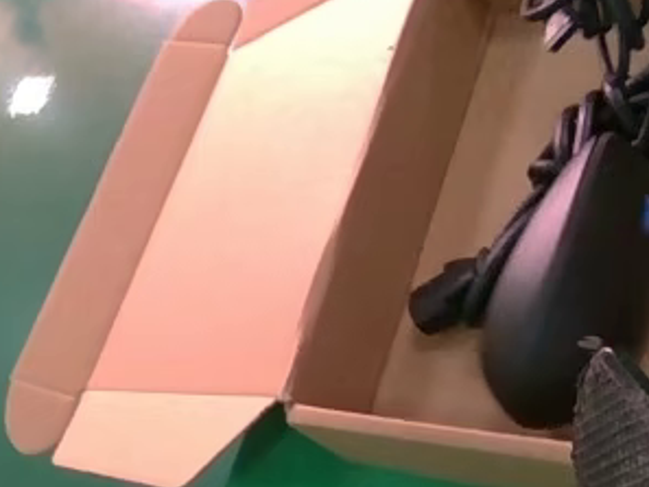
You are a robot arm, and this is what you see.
Input: Point to the black mouse, then give the depth in inches.
Output: <569, 284>, 12.7 inches
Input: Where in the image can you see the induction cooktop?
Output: induction cooktop not visible
